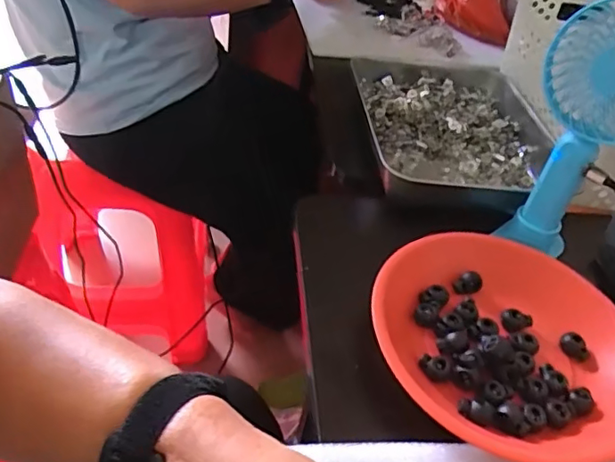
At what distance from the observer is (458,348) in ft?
1.266

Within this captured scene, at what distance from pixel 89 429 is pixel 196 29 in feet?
2.312

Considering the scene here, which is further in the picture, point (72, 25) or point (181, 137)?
point (181, 137)

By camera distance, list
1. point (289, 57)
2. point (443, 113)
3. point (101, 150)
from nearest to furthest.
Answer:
point (443, 113) → point (101, 150) → point (289, 57)

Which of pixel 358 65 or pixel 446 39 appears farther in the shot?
pixel 446 39

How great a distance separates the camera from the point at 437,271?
442 mm

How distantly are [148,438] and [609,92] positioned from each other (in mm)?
386

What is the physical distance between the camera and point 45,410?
0.941 ft

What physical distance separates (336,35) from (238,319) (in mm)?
740

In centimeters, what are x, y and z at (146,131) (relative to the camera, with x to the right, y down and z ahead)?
(-24.3, -15.0, 83.9)

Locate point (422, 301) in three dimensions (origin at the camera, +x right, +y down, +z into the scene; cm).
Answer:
(8.7, 5.4, 41.9)

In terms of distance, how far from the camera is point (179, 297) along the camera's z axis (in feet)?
3.416

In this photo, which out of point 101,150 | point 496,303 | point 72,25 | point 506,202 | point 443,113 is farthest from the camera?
point 101,150

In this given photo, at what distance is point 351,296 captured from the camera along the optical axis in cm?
58.6

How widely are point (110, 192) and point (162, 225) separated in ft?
0.333

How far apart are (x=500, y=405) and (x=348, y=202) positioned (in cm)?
24.7

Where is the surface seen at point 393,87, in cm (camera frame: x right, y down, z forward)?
(10.1, -16.8, 65.1)

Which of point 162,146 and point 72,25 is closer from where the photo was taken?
point 72,25

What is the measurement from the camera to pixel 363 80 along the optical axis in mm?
656

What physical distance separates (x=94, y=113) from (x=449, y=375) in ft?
2.161

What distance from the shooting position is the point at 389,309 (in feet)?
1.337

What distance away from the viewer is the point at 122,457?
265mm

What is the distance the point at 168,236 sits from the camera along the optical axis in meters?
0.953
